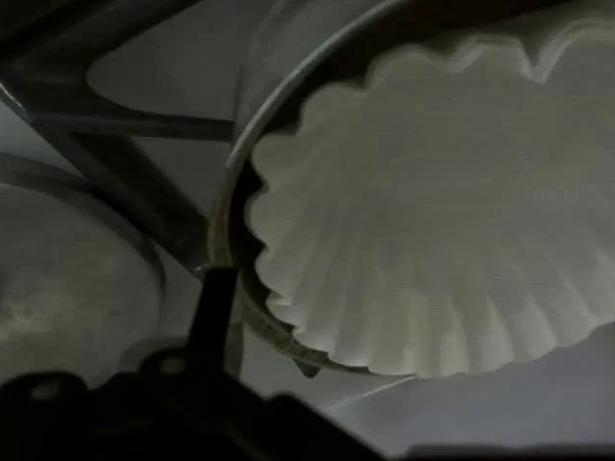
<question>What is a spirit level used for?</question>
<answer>A spirit level is used to check whether a surface is exactly horizontal or vertical.</answer>
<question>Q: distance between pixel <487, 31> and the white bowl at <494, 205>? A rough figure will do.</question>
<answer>3 in.</answer>
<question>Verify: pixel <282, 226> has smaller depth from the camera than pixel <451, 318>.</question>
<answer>Yes.</answer>
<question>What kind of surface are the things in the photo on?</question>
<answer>They appear to be on a pale stovetop with a dark metal grate.</answer>
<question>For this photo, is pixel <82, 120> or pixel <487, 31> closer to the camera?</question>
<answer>Pixel <487, 31>.</answer>
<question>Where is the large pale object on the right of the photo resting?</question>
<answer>It is resting inside a round container with a thin rim.</answer>
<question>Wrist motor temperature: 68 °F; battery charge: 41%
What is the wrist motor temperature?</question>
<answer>The wrist motor temperature is 68 °F.</answer>
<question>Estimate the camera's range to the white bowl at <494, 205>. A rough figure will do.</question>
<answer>9 in.</answer>
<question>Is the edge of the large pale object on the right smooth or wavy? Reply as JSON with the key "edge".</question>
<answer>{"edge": "wavy"}</answer>
